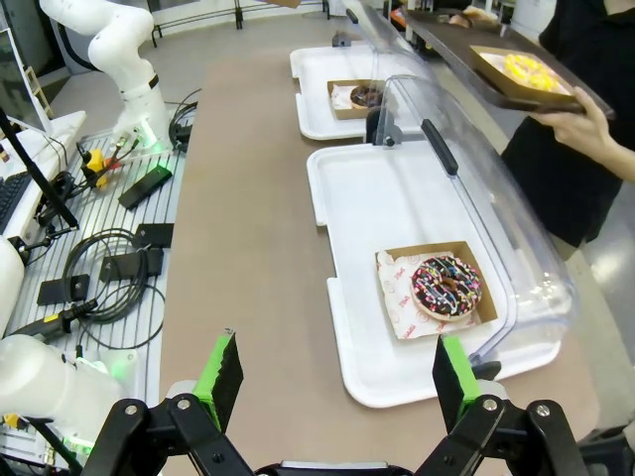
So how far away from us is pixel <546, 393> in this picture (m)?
approx. 0.386 m
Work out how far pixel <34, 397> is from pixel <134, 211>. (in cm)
approx. 57.7 cm
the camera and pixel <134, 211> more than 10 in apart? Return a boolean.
true
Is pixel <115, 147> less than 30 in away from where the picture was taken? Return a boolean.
false
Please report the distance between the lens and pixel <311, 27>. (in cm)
approx. 327.1 cm
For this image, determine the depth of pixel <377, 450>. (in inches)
approx. 14.4 in
